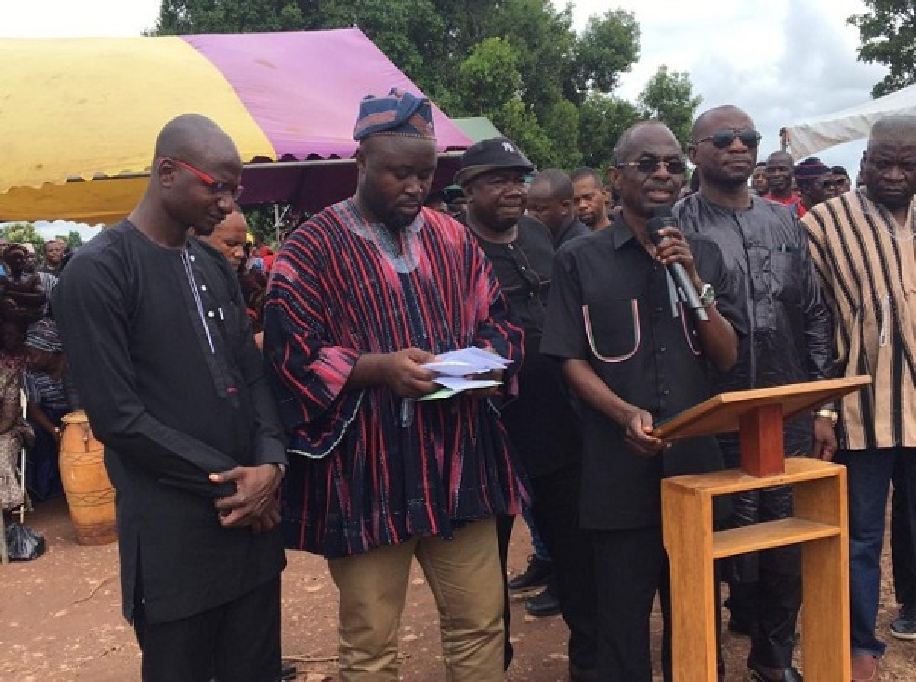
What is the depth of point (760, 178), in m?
8.457
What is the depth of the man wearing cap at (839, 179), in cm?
731.8
